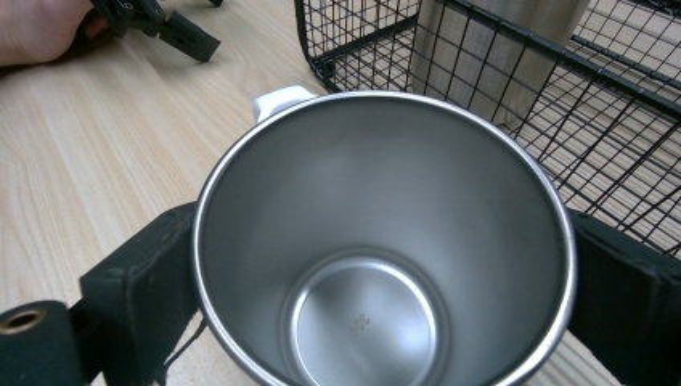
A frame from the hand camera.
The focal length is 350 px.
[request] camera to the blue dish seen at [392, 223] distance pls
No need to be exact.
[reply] I can't spot any blue dish.
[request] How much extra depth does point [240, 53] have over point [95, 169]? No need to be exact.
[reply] 7 cm
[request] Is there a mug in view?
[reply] yes
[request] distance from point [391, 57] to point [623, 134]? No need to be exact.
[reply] 18 cm
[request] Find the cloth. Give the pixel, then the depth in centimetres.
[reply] No cloth in view, so I can't say.
